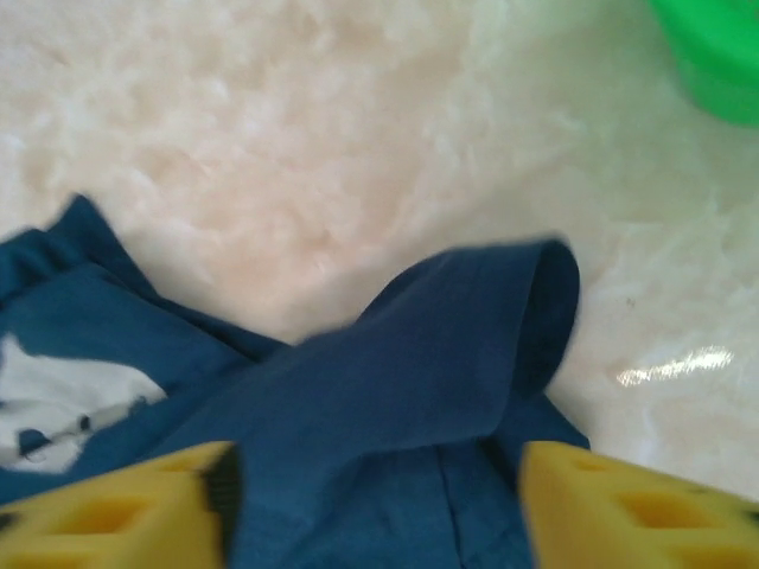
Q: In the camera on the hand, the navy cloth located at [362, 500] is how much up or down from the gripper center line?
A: down 10.2 centimeters
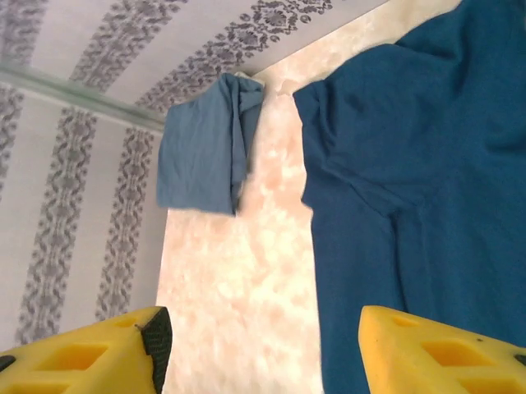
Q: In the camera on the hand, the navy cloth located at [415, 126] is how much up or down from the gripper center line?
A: up 0.1 centimeters
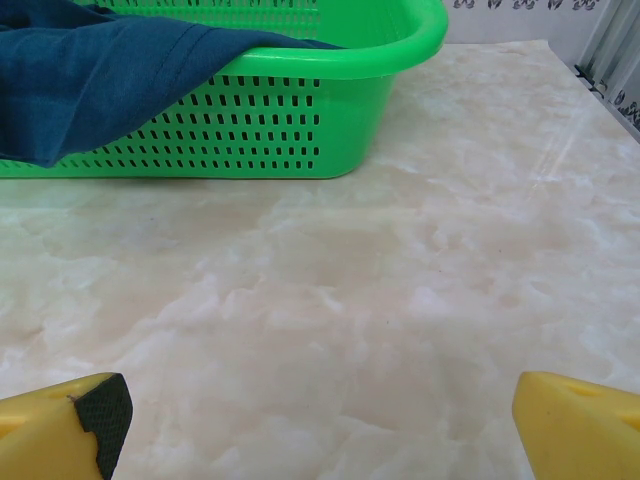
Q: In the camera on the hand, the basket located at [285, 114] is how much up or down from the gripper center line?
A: up 4.4 centimeters
